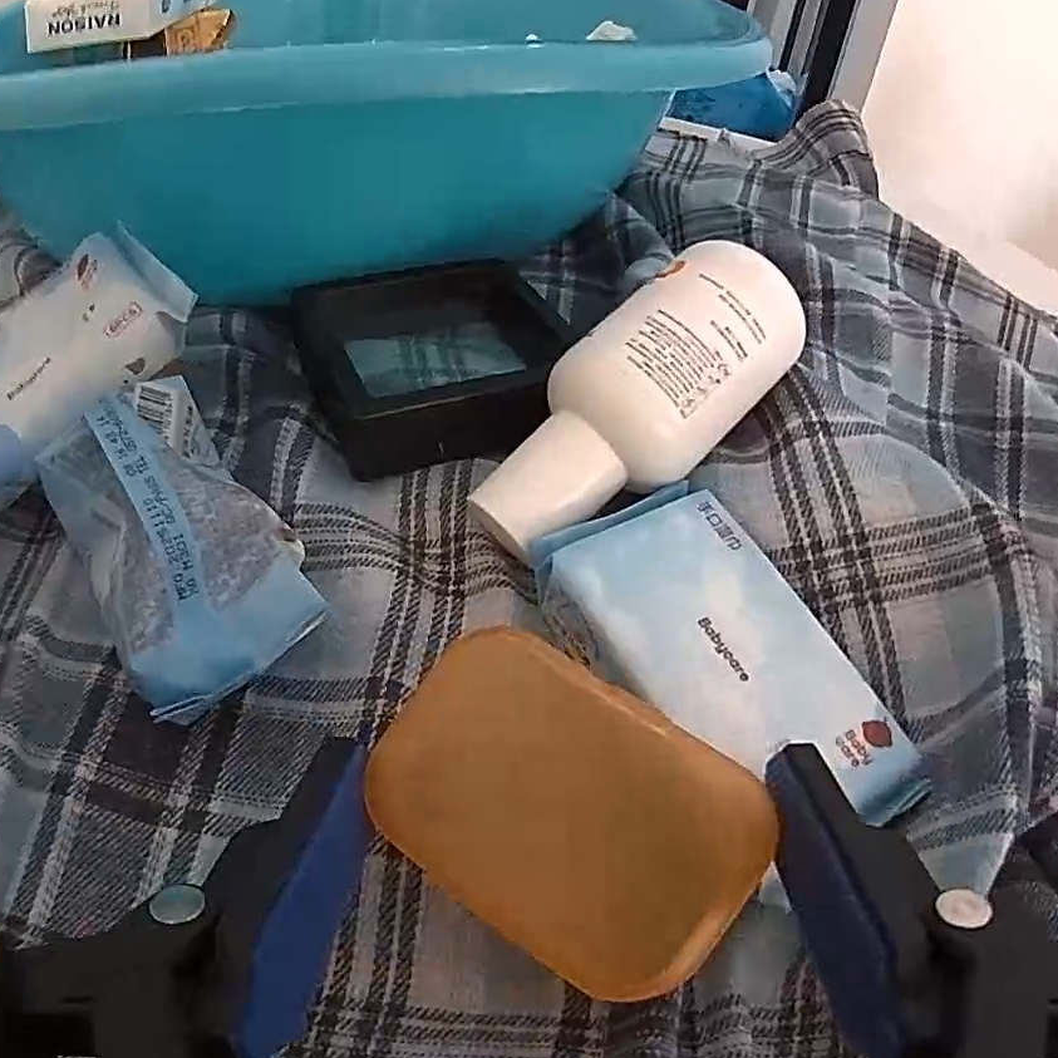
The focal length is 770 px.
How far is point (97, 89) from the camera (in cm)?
12.0
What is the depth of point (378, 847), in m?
0.13
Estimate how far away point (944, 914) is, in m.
0.07
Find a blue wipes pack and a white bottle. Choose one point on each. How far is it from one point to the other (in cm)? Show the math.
Blue wipes pack: at (198, 581), depth ≈ 13.1 cm
White bottle: at (700, 343), depth ≈ 16.1 cm
Offset across the image ≈ 10.9 cm
Depth offset = 16.1 - 13.1 = 3.0 cm
Total distance = sqrt(offset across the image^2 + depth offset^2) = sqrt(10.9^2 + 3.0^2) = 11.3 cm
